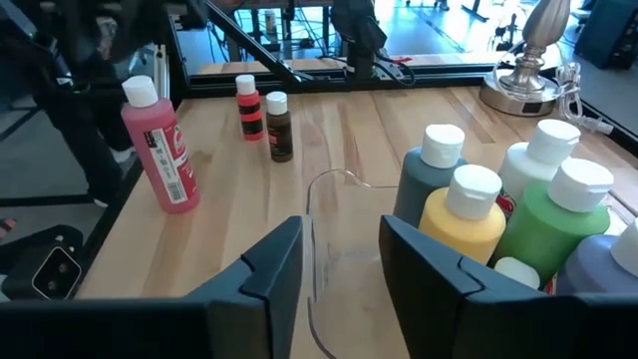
Q: Lateral shift needed to align the end effector with the yellow paint bottle near (464, 217)? Use a full sentence.
A: The off-center distance of the yellow paint bottle near (464, 217) from the gripper centerline is 7.7 cm right.
Q: Is the white cap near (581, 183) sitting left or right of the fingertips? Use a full sentence.
A: Measured against the claw, the white cap near (581, 183) lies right.
Q: Give me the in-plane correction for aiming the gripper at the light purple bottle near (599, 270). Use a full sentence.
A: To aim the arm at the light purple bottle near (599, 270), jog it 14.0 cm right and 5.2 cm down.
Q: Tell me the sideways distance I'd have to cover to line up with the red paint bottle near (249, 104). Use a full sentence.
A: For the fingers to line up with the red paint bottle near (249, 104), the hand should shift 11.3 cm left.
